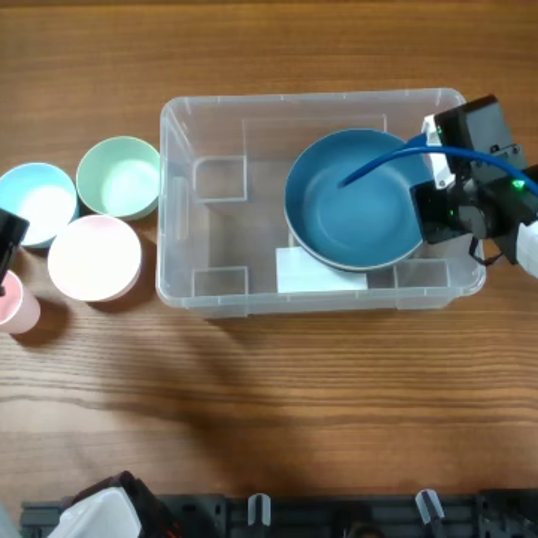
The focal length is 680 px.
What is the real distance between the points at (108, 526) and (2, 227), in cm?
29.0
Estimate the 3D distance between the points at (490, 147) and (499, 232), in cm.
8.7
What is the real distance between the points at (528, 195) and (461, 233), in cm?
19.0
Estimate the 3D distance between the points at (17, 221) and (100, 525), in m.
0.285
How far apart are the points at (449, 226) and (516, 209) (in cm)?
19.5
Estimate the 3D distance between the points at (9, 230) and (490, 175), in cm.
44.4
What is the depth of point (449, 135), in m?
0.642
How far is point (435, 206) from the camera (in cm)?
73.9
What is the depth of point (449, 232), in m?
0.744
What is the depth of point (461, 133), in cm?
63.2
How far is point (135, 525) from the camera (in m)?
0.673
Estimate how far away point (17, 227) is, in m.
0.632
